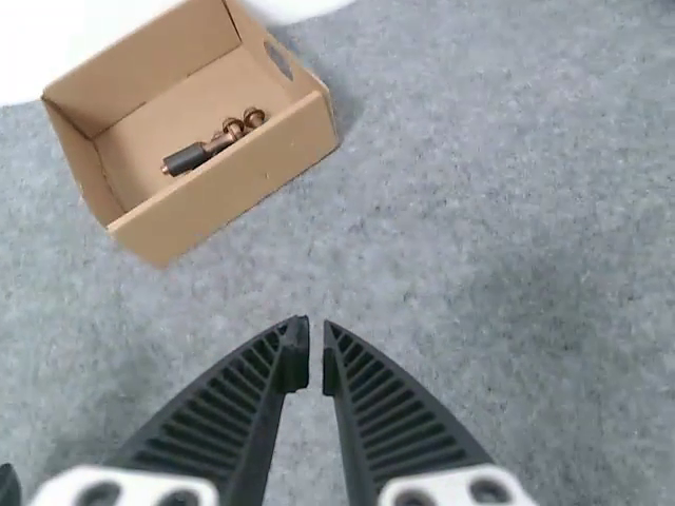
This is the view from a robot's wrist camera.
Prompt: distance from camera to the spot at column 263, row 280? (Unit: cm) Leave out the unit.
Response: 37.0

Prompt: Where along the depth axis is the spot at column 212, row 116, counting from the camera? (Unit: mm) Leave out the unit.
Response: 457

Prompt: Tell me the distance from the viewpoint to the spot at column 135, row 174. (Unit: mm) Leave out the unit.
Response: 443

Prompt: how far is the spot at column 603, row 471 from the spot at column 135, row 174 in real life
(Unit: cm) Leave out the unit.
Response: 43.2

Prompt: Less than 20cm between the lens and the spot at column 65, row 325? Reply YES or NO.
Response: NO

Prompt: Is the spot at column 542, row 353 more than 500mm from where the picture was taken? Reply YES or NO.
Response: NO

